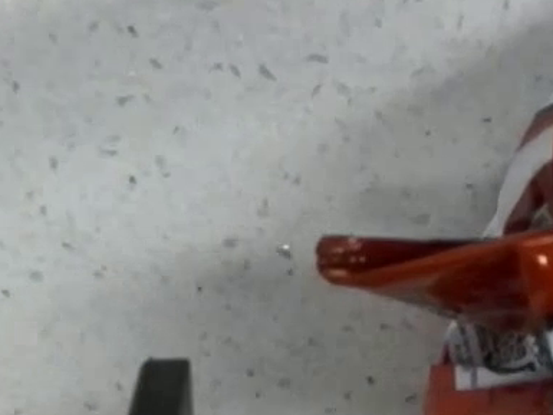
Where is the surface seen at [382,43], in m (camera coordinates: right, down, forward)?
(0.022, -0.033, 0.216)

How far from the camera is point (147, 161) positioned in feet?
0.73

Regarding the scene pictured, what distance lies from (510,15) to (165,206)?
82 millimetres

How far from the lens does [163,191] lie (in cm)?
22.6

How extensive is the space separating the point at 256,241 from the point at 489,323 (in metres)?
0.06

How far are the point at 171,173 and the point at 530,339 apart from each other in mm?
83

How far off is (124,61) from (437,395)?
0.303 feet

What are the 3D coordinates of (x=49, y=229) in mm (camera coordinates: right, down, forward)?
(-50, 5, 229)

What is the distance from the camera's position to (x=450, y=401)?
0.646ft

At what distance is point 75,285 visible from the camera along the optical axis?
0.767 feet

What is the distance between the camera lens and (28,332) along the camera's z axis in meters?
0.24

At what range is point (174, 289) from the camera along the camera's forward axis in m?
0.23

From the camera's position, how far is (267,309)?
0.24 m

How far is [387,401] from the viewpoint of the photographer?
0.803 ft

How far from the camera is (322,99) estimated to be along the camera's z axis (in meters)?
0.22

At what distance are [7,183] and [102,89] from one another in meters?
0.03

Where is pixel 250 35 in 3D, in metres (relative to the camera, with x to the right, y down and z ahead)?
(-0.005, -0.035, 0.215)

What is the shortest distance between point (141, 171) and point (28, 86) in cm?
2.9
